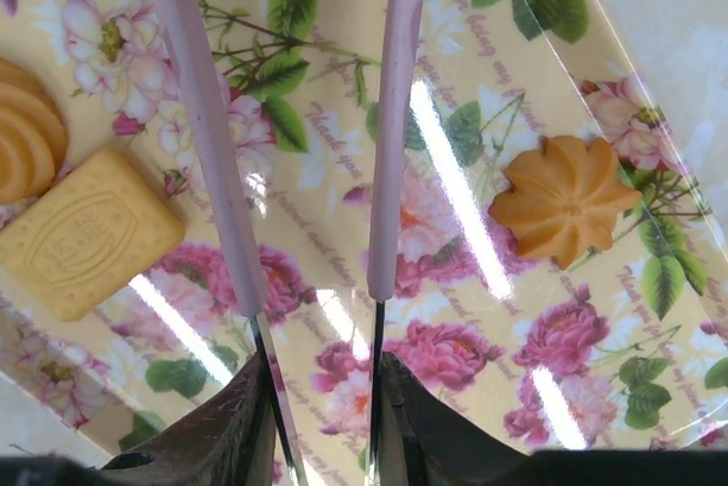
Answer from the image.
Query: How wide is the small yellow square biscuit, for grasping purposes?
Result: 0.035m
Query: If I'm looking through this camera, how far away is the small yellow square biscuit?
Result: 0.157m
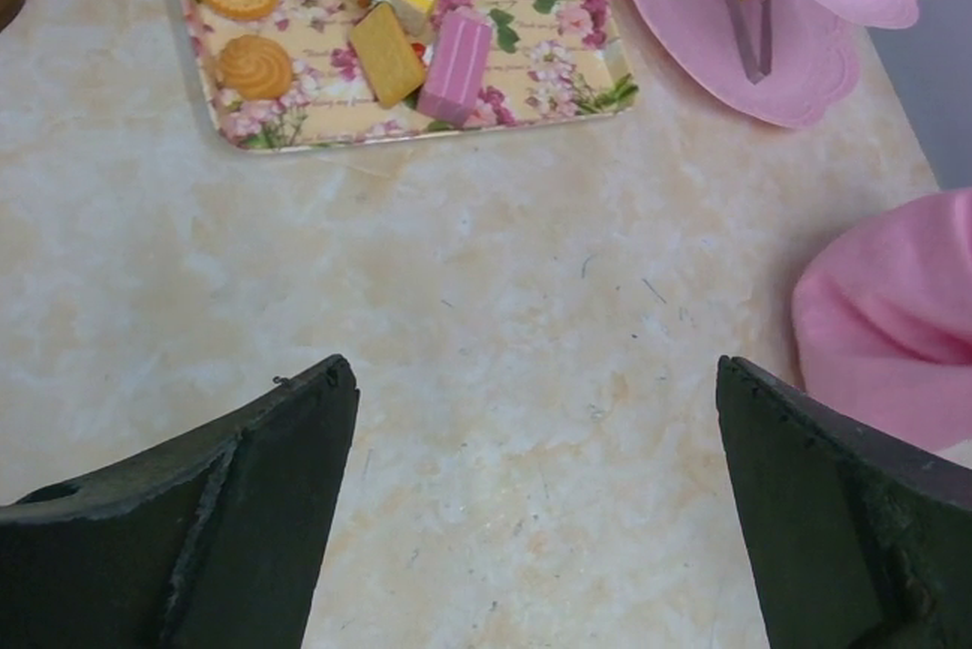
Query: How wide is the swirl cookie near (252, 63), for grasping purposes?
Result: 0.041m
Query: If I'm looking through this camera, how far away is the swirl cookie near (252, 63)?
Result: 0.374m
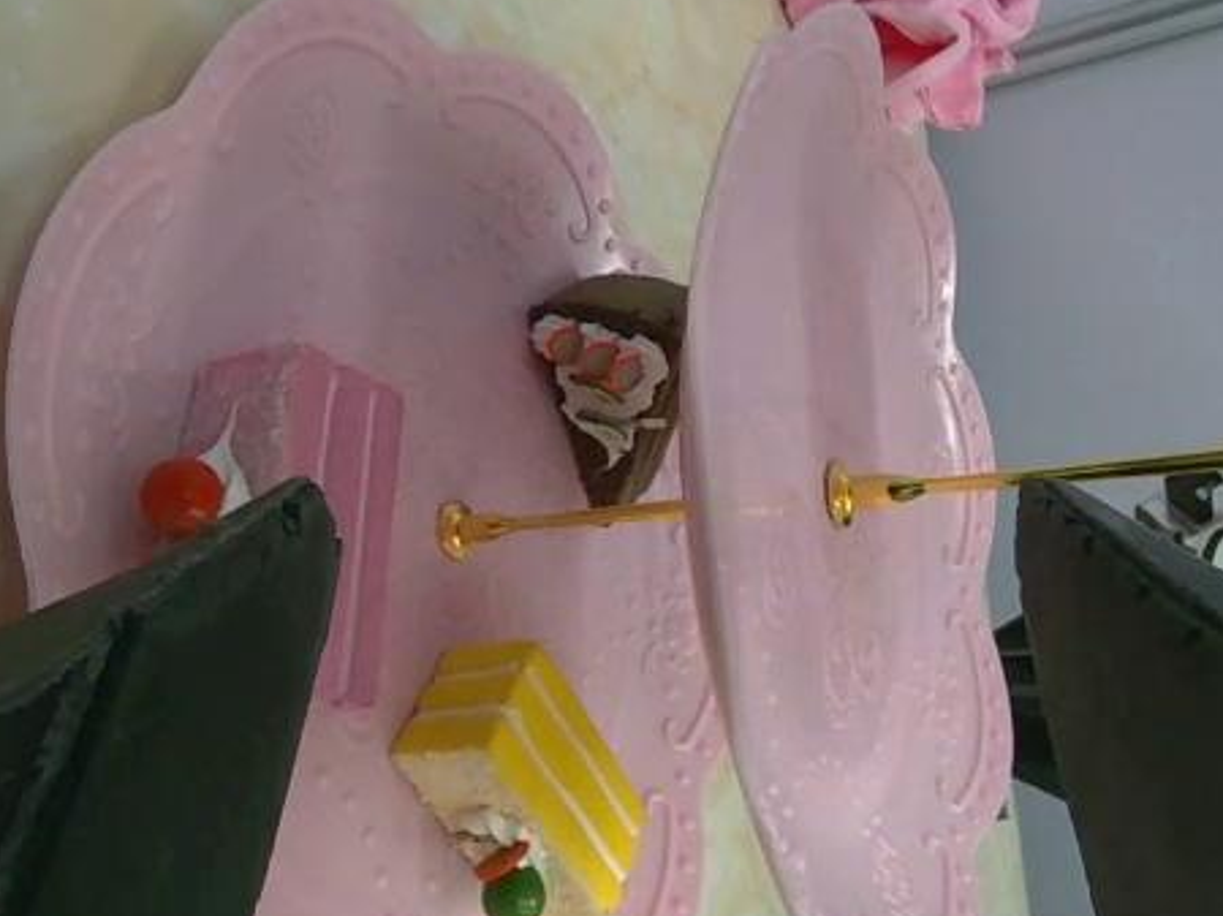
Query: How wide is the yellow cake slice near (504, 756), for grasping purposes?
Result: 0.041m
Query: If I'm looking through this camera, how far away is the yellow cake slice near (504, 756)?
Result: 0.252m
